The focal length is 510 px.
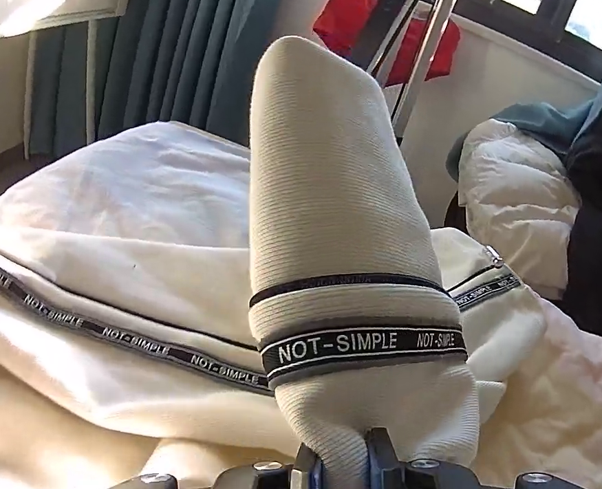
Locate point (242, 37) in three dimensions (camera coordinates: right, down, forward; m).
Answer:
(-0.181, -0.620, 1.442)

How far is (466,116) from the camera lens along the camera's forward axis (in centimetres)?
142.9

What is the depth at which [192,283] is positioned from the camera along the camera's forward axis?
0.361 m

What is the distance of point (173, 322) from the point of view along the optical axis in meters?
0.334

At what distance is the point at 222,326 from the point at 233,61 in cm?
130.5

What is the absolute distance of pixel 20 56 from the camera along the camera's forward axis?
61.51 inches

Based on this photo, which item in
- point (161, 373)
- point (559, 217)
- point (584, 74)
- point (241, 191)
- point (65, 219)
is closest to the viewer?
point (161, 373)

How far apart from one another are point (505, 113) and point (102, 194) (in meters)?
1.163

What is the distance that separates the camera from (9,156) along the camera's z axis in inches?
67.66

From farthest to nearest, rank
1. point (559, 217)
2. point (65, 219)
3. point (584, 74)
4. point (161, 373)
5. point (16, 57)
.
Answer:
point (16, 57) > point (584, 74) > point (559, 217) > point (65, 219) > point (161, 373)

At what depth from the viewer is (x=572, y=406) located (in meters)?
0.393

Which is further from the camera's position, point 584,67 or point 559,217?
point 584,67

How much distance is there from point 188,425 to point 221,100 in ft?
4.628

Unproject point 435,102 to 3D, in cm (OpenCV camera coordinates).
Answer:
(38.3, -42.7, 144.0)

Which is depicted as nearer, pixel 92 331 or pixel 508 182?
pixel 92 331

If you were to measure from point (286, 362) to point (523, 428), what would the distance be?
0.321 metres

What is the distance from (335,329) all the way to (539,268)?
0.900m

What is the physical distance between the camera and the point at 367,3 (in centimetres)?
120.4

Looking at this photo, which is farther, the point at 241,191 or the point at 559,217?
the point at 559,217

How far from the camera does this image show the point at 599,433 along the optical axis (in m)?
0.375

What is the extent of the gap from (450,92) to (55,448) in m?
1.420

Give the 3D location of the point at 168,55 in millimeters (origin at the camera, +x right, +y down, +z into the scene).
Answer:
(-437, -627, 1574)

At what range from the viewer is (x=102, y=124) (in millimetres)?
1709
